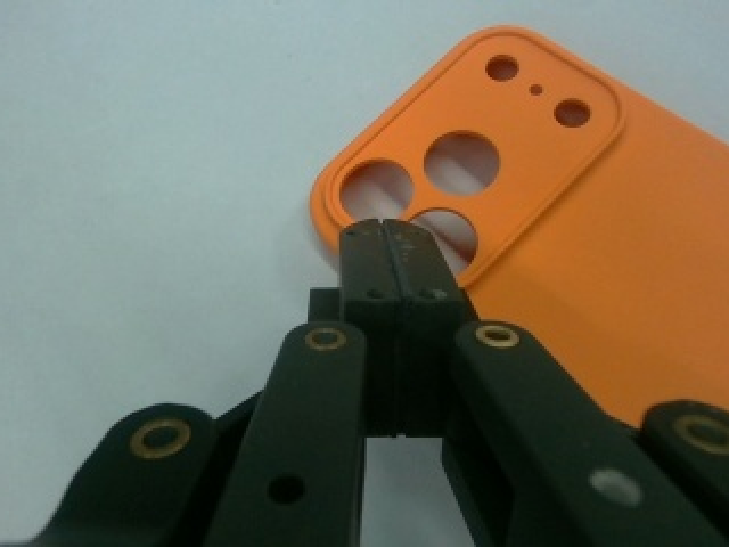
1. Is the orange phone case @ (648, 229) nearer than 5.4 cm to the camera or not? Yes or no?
No
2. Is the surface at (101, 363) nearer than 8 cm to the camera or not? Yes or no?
No
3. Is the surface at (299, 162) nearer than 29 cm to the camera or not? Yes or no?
Yes
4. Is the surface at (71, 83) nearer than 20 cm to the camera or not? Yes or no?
Yes
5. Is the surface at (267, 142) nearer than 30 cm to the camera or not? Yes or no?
Yes
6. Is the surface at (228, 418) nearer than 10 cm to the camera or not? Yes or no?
Yes
